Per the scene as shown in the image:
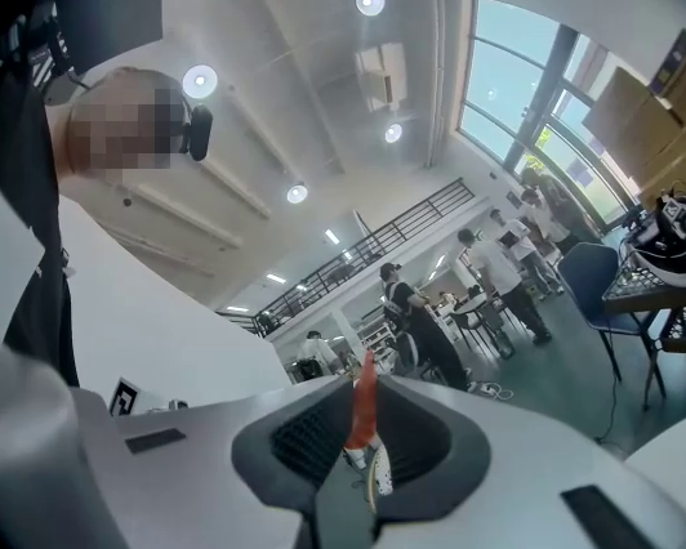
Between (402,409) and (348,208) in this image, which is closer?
(402,409)

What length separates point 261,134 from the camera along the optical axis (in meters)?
3.63

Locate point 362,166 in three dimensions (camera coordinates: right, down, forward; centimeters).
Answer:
(52.9, -317.6, 531.4)

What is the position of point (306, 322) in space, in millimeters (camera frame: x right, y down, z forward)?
(-976, 1258, 5010)

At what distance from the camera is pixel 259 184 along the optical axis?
15.877 feet

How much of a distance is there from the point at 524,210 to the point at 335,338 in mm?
5619

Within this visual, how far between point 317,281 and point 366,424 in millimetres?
5437

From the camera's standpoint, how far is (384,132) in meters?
4.23

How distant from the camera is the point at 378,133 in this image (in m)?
4.41

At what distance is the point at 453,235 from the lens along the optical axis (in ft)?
15.44

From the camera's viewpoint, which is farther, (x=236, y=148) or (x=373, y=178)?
(x=373, y=178)

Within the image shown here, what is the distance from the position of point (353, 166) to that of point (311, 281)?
3.50 meters

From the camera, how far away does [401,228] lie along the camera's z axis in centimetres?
513.4

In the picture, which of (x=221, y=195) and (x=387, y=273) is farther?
(x=221, y=195)

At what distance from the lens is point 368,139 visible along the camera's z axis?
452.5 centimetres

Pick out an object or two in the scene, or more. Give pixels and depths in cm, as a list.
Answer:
- shrimp (362, 407): 10.1 cm

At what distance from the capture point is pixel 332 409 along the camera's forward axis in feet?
0.29

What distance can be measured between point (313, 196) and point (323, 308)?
3.23m
